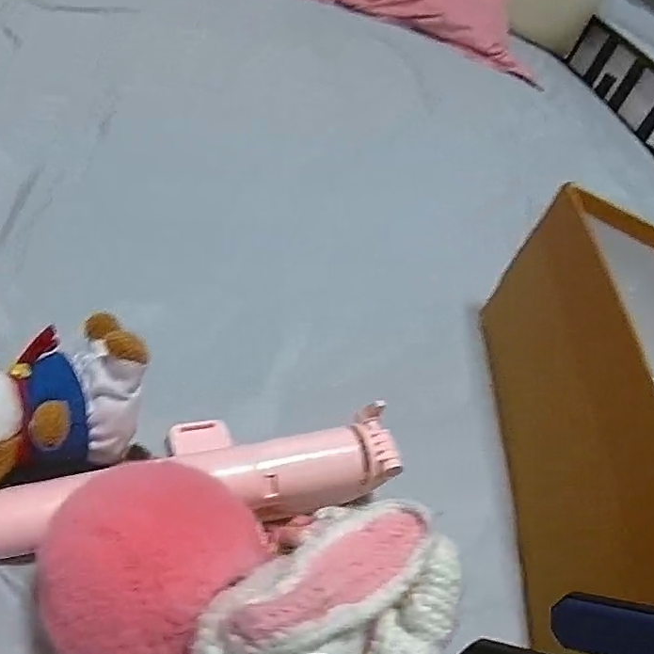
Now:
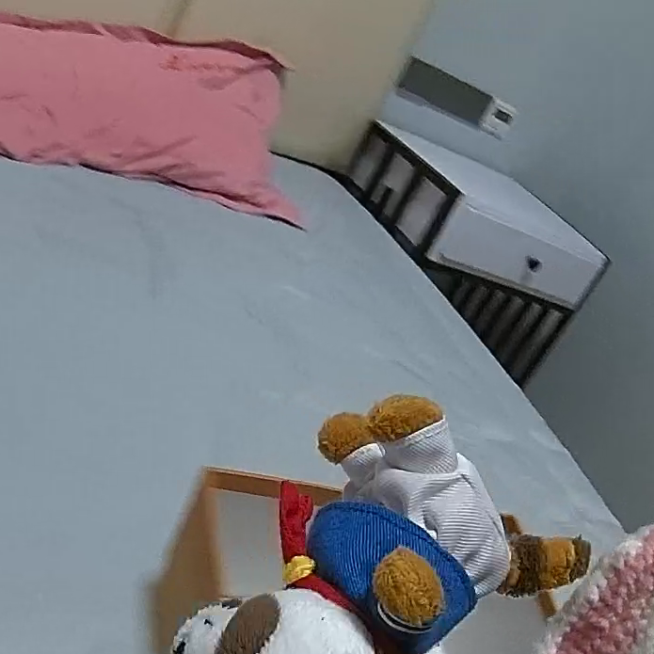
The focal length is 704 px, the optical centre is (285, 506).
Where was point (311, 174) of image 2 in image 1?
[537, 52]
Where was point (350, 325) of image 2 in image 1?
[594, 170]
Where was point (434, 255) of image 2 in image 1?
[653, 141]
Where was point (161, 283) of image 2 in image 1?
[431, 100]
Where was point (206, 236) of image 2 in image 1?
[460, 75]
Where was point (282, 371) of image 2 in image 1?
[546, 186]
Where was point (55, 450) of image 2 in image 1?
[366, 193]
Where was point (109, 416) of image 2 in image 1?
[409, 180]
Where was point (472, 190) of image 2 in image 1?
out of view
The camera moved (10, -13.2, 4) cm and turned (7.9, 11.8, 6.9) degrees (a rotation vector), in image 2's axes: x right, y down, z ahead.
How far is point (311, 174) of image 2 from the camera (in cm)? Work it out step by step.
Same point in image 1: (537, 52)
Lens distortion: too large to triangulate
Depth ≈ 129.3 cm
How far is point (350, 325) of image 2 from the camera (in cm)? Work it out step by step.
Same point in image 1: (594, 170)
Lens distortion: too large to triangulate
Depth ≈ 85.4 cm
